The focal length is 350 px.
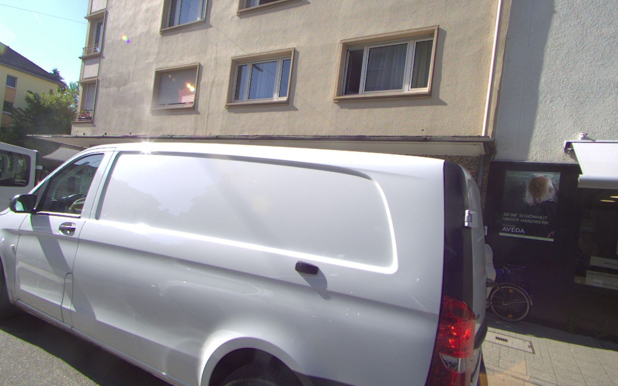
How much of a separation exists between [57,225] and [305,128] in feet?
22.3

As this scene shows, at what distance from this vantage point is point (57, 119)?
33.7m

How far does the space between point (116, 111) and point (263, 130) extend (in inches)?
293

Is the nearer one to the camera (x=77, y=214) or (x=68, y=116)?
(x=77, y=214)

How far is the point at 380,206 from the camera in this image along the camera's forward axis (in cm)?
159

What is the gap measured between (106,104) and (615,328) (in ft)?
54.1

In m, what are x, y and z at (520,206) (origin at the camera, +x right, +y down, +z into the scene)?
(3.92, 0.25, 6.53)

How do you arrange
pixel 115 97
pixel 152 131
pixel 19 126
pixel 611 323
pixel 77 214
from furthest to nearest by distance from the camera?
pixel 19 126, pixel 115 97, pixel 152 131, pixel 611 323, pixel 77 214

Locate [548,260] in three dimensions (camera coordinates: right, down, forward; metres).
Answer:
(4.27, 1.17, 6.23)

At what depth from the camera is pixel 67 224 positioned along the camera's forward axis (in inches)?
112

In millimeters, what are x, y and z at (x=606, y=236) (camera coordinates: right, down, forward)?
(10755, 1532, 12733)

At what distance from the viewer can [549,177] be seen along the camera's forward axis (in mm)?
6351

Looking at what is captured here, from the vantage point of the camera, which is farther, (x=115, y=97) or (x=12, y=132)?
(x=12, y=132)

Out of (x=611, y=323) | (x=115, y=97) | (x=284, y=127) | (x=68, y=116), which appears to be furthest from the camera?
(x=68, y=116)

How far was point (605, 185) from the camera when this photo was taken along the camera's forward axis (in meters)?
4.52

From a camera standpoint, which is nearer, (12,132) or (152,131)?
(152,131)

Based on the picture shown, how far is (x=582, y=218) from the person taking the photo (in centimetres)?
605

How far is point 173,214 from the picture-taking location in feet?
7.66

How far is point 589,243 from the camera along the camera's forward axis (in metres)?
8.73

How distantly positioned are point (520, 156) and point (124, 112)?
13.1m

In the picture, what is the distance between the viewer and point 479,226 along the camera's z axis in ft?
5.06

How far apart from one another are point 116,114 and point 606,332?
1559 centimetres

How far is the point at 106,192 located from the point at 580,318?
731 centimetres
